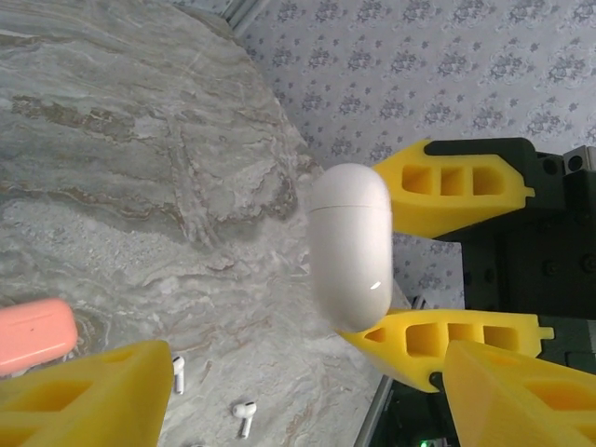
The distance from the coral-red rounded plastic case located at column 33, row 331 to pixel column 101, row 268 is 0.084 m.
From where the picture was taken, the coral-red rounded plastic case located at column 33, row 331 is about 0.251 m away.
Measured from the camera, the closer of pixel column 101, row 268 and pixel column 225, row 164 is pixel column 101, row 268.
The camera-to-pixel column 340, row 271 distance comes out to 0.085 m.
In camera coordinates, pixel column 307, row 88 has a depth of 0.780 m.
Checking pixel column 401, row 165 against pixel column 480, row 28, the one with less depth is pixel column 401, row 165.
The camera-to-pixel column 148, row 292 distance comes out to 0.349 m.
